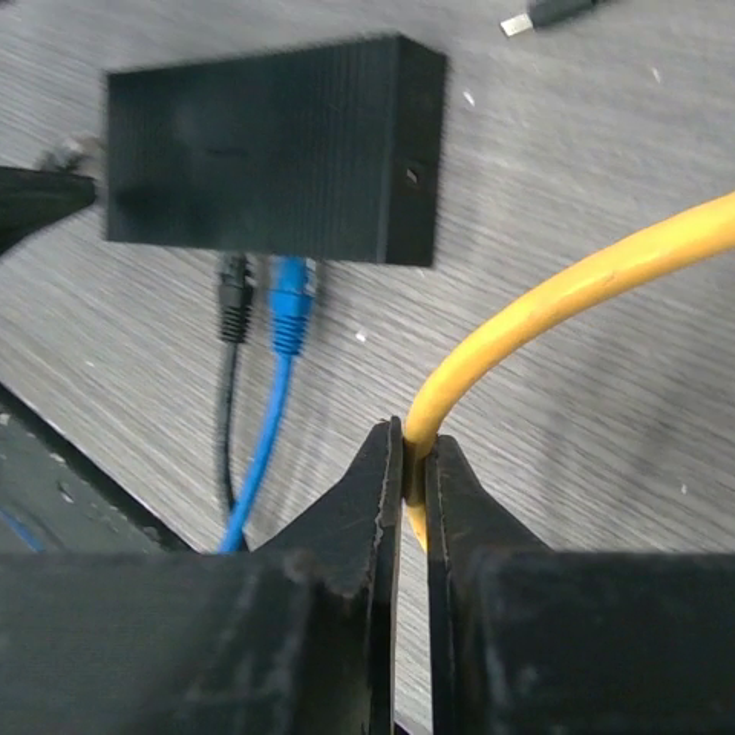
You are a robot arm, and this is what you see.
Question: Any idea how wide the black TP-Link switch at (x=274, y=146) is (inches)? Return JSON.
Answer: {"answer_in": 2.4}

Question: How far is the black TP-Link switch at (x=274, y=146) from me, looking through this camera (inches)? Return JSON.
Answer: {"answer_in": 8.3}

